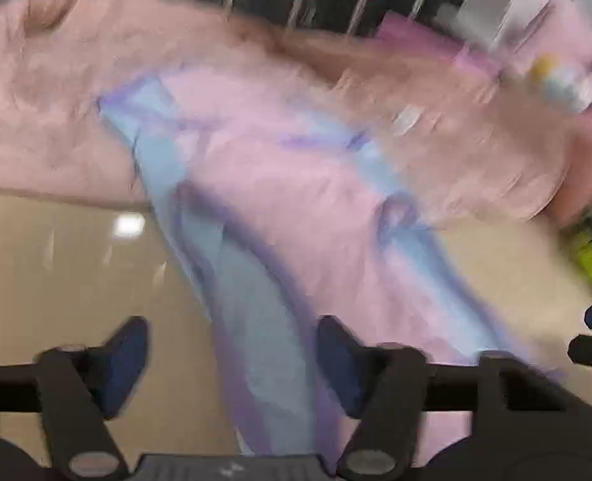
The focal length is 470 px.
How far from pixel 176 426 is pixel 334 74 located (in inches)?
25.77

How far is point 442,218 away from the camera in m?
0.495

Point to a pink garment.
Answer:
(286, 191)

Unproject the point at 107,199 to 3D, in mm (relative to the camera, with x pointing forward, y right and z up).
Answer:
(304, -128, 27)

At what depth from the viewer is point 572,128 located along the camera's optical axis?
574mm

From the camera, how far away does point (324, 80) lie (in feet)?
2.443

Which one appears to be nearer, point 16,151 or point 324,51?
point 16,151

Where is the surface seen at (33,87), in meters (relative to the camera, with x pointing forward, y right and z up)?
(0.401, -0.259, 0.152)

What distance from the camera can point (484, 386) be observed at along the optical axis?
8.1cm

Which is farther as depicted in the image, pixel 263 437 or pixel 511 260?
pixel 511 260

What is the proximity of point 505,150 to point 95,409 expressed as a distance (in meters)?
0.680

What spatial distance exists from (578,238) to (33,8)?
2.675 ft

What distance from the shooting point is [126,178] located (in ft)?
1.090

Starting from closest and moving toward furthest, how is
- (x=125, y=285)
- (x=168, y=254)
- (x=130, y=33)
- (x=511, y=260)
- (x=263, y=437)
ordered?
1. (x=263, y=437)
2. (x=125, y=285)
3. (x=168, y=254)
4. (x=511, y=260)
5. (x=130, y=33)

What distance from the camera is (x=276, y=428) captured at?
8.19 inches

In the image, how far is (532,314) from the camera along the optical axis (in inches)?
16.46

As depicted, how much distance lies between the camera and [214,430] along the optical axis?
20.3 centimetres

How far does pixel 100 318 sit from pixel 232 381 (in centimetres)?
7.6
